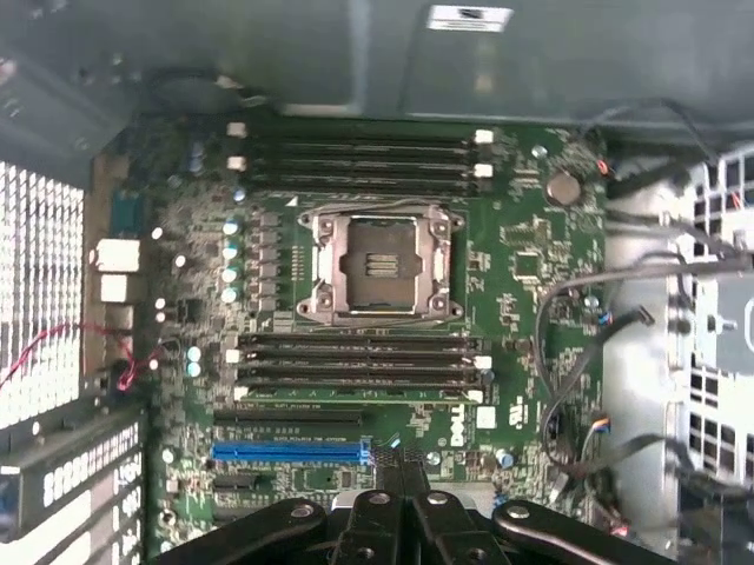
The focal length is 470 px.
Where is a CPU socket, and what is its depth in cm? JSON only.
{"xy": [381, 265], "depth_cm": 29.0}
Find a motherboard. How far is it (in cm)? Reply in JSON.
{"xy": [351, 271], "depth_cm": 28.8}
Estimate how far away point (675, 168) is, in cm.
31.1
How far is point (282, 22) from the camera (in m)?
0.19
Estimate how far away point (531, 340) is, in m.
0.29
